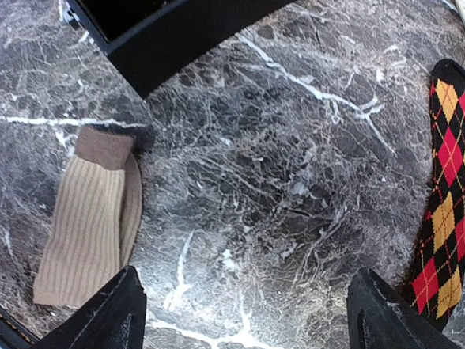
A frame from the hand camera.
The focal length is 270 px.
Measured sideways from the fingers, the position of the tan ribbed sock near (98, 203) is 125 mm left.
Distance from the claw tips to the bare marble is estimated at 145 mm.
The separation between the fingertips and the darker brown cuff measures 175 mm.
To be level with the tan ribbed sock near (98, 203), the gripper must still advance 112 mm.
Straight-line range from the fingertips to the argyle sock near (459, 199): 246 mm.
